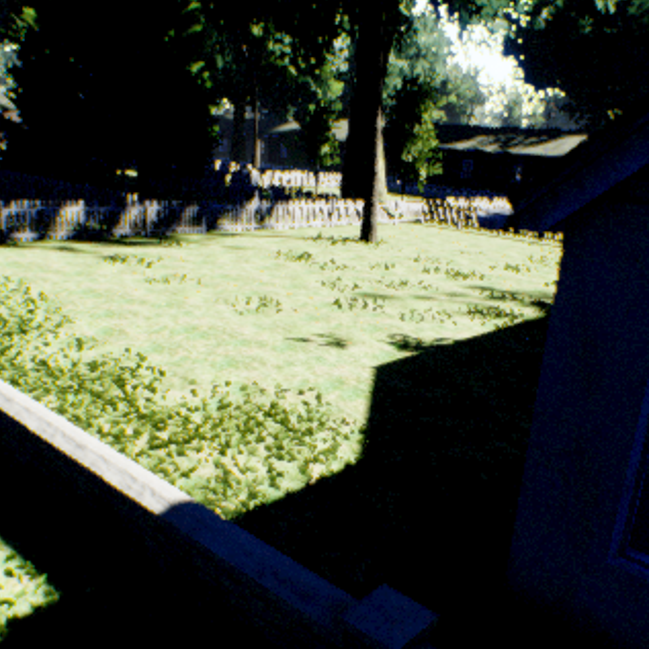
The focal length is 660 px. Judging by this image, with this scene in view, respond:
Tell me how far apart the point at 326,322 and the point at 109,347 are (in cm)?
471

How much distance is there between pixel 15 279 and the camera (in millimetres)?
16885

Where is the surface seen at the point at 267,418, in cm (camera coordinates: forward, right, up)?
(919, -77, -135)

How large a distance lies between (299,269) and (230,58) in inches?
2275

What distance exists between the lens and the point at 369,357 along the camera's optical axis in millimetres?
12358

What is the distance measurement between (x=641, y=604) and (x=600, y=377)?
179 centimetres

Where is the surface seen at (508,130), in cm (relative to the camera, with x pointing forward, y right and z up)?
(6097, 1732, 1782)

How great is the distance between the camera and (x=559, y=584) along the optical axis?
5.18 metres

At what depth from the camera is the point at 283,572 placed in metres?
4.54

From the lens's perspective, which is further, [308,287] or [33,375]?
[308,287]

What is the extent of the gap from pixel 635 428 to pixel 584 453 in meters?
0.46

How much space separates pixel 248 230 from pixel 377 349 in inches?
682

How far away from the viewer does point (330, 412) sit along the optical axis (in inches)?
379

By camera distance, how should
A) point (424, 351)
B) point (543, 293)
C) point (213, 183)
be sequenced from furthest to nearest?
point (213, 183), point (543, 293), point (424, 351)

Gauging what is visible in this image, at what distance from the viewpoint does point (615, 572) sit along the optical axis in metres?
4.84

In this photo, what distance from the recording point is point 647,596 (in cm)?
468

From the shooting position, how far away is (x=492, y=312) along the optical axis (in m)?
16.5

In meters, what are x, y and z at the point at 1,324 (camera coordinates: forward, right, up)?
(12.99, -6.08, -0.06)

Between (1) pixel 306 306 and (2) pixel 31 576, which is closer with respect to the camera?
(2) pixel 31 576

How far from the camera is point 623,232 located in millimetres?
4489

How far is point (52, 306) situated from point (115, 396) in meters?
5.84

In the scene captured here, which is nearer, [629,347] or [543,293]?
[629,347]

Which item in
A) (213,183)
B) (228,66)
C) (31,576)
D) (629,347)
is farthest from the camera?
(228,66)
